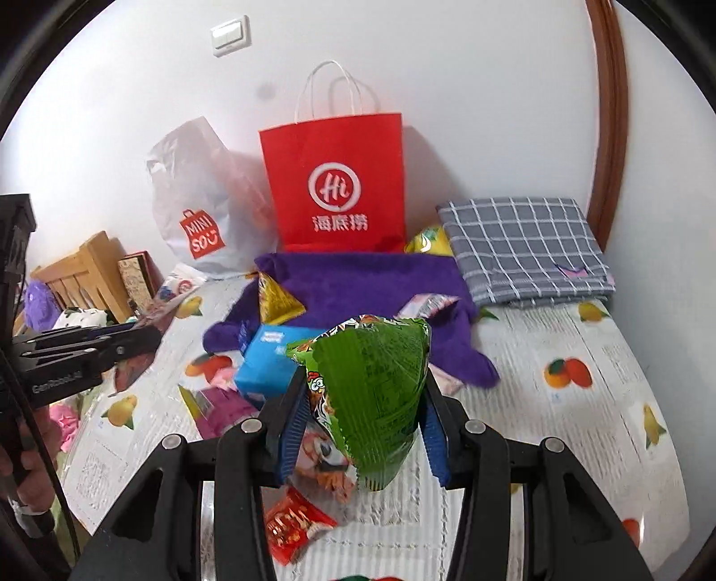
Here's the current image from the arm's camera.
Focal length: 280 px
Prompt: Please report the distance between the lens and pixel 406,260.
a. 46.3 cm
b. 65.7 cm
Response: a.

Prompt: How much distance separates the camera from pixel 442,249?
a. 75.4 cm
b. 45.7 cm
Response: b.

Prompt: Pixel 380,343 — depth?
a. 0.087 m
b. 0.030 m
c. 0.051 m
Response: a.

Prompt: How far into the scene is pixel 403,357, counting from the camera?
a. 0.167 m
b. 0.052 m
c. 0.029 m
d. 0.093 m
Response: d.

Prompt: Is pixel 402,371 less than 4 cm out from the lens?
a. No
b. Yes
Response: a.

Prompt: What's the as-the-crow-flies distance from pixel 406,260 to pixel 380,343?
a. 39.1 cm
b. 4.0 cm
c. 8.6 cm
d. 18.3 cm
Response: a.

